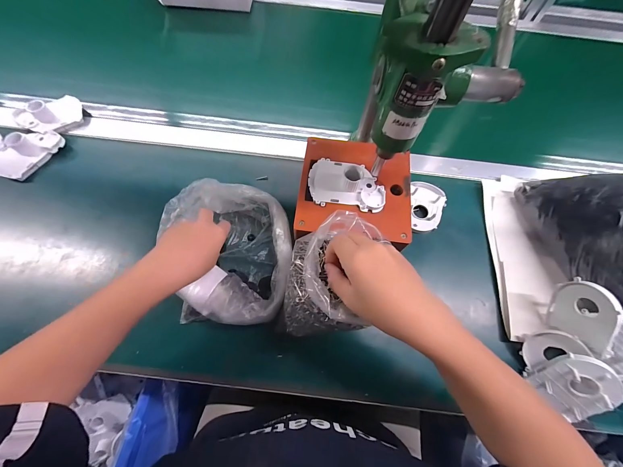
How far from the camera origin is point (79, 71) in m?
1.00

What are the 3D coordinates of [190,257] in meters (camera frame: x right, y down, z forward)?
(-0.133, 0.026, 0.294)

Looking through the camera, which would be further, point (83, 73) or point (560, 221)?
point (83, 73)

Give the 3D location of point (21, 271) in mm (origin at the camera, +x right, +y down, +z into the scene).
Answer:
(-403, 54, 374)

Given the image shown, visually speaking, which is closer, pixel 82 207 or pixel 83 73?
pixel 82 207

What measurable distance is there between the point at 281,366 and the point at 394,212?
0.25 meters

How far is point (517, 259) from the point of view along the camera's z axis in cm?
40.0

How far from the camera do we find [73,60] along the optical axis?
3.180 feet

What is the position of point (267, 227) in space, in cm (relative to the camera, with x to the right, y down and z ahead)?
(-6.8, -1.0, 41.1)

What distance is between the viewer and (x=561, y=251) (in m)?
0.37

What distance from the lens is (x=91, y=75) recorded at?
3.367ft

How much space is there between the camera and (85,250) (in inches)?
15.44

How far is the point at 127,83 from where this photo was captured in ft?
3.52

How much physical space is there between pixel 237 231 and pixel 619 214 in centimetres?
49.3

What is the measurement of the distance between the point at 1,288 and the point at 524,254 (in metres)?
0.74

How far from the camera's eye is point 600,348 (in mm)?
310

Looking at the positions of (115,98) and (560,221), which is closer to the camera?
(560,221)

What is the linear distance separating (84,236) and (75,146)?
175mm

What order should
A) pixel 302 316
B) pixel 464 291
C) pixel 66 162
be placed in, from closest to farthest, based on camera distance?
pixel 302 316, pixel 464 291, pixel 66 162

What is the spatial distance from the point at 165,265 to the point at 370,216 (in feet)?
0.81

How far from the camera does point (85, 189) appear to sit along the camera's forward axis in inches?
16.80

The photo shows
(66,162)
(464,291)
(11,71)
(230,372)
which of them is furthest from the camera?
(11,71)

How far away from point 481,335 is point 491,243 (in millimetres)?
140
